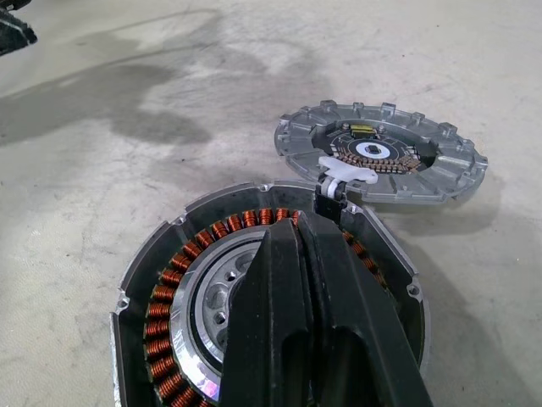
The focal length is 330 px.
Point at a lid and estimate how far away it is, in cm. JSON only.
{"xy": [422, 161], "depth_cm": 15.1}
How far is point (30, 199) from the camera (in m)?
0.182
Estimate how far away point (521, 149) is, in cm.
16.2
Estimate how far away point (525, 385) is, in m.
0.103
